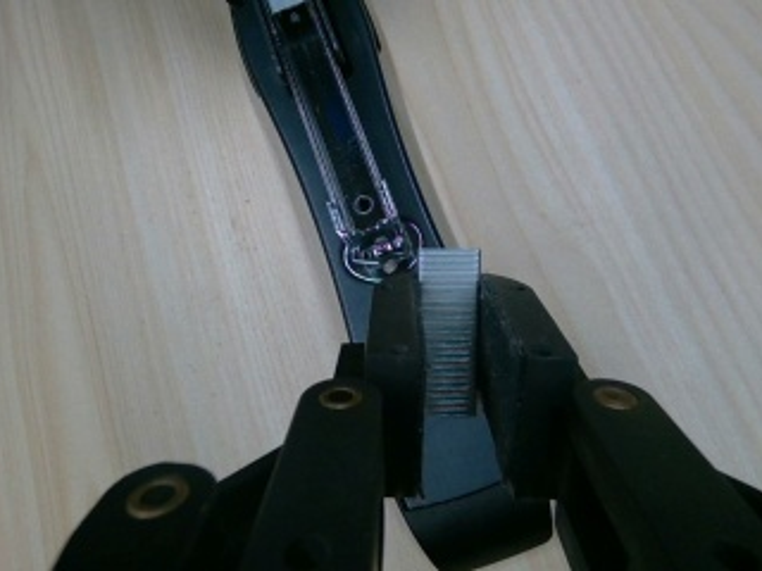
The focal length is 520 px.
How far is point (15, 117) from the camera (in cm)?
22.6
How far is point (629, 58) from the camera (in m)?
0.200
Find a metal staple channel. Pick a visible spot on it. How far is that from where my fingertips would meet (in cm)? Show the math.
Where the fingertips would meet: pixel (444, 315), depth ≈ 11.2 cm
Metal staple channel: pixel (448, 265), depth ≈ 10.2 cm
Forward = object depth − fingertip depth = 10.2 − 11.2 = -1.0 cm
Right of the fingertips ≈ 0.0 cm
Down from the fingertips ≈ -1.0 cm
Straight-line distance = √(forward² + right² + down²) = √((-1.0)² + 0.0² + (-1.0)²) = 1.4 cm
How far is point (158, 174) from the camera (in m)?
0.213
